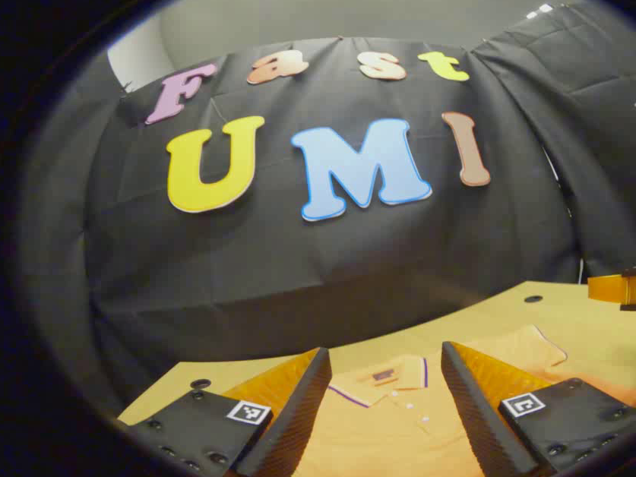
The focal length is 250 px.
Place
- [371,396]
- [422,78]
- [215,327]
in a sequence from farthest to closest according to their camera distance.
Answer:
[422,78]
[215,327]
[371,396]

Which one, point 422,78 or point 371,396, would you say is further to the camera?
point 422,78

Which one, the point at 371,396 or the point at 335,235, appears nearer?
the point at 371,396

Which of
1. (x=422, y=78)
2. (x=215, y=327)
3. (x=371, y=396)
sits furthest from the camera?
(x=422, y=78)

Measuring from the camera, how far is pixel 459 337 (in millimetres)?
383

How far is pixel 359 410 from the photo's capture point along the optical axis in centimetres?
25.7

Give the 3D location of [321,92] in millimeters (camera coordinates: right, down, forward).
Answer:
(-24, -579, 716)

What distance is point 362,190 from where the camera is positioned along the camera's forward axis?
2.110 feet

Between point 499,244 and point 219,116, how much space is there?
3.548 feet

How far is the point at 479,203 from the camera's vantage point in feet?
2.077

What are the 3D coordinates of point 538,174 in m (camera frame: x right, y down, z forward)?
(0.809, -0.290, 0.603)

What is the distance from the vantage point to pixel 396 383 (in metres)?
0.299

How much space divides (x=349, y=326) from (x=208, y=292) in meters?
0.398

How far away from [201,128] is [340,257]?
69.7 centimetres

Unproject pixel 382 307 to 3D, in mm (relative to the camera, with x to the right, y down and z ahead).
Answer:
(162, 208, 594)

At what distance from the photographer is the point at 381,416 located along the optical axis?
230 millimetres

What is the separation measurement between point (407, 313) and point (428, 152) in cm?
56.2

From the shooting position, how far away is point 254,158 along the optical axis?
67.2cm

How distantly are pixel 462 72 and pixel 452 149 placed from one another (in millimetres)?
537

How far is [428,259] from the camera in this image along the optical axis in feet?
2.013

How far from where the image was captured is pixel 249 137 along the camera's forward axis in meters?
0.685

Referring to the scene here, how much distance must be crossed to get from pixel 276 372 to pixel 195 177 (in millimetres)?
741
